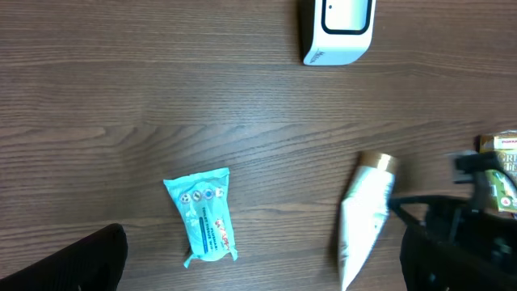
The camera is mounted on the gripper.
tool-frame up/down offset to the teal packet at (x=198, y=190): down 5.3 inches
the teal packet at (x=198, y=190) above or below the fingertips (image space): above
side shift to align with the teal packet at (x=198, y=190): left 3.3 inches
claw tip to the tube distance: 13.5 inches
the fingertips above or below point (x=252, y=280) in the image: above
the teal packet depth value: 13.8 inches
